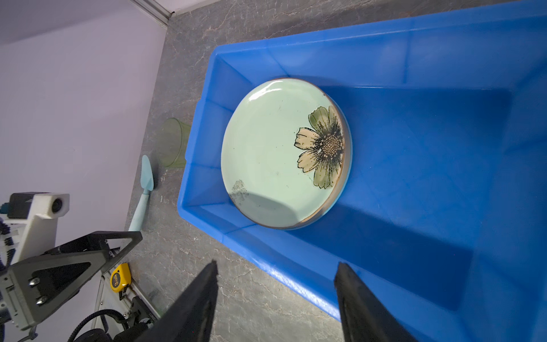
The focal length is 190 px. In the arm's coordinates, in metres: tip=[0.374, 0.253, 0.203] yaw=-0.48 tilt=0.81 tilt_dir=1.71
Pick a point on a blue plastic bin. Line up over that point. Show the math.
Blue plastic bin: at (436, 222)
Going straight down, the gripper lands at: (348, 226)
Gap right in the image ≈ 0.090 m
Gap up in the image ≈ 0.009 m
Image right, in the arm's axes = (cos(yaw), sin(yaw)) = (cos(-0.48), sin(-0.48)) = (0.887, -0.462)
Image up, in the arm's axes = (-sin(yaw), cos(yaw)) = (0.462, 0.887)
Move = gap right · image right + gap up · image up = 0.090 · (0.887, -0.462) + 0.009 · (0.462, 0.887) = (0.084, -0.034) m
Target = tip + move = (0.374, 0.253) + (0.084, -0.034) = (0.458, 0.219) m
Length of the move = √(0.084² + (-0.034)²) = 0.091 m
Already lined up (within 0.02 m)? 0.091 ≥ 0.02, so no
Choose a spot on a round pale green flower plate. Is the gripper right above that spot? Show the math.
Round pale green flower plate: at (285, 157)
Going straight down, the gripper lands at: (348, 226)
Gap right in the image ≈ -0.077 m
Gap up in the image ≈ 0.089 m
Image right, in the arm's axes = (cos(yaw), sin(yaw)) = (cos(-0.48), sin(-0.48)) = (0.887, -0.462)
Image up, in the arm's axes = (-sin(yaw), cos(yaw)) = (0.462, 0.887)
Move = gap right · image right + gap up · image up = -0.077 · (0.887, -0.462) + 0.089 · (0.462, 0.887) = (-0.027, 0.115) m
Target = tip + move = (0.374, 0.253) + (-0.027, 0.115) = (0.347, 0.368) m
Length of the move = √((-0.027)² + 0.115²) = 0.118 m
Lined up (within 0.02 m)? 0.118 ≥ 0.02, so no
